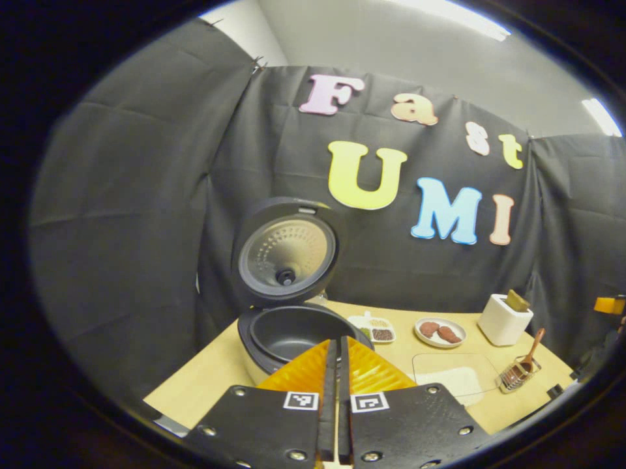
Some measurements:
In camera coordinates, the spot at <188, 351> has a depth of seventy-three centimetres.
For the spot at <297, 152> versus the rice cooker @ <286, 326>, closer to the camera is the rice cooker @ <286, 326>.
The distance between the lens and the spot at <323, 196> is eighty-nine centimetres.
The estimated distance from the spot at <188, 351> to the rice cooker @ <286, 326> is seventy-five centimetres.
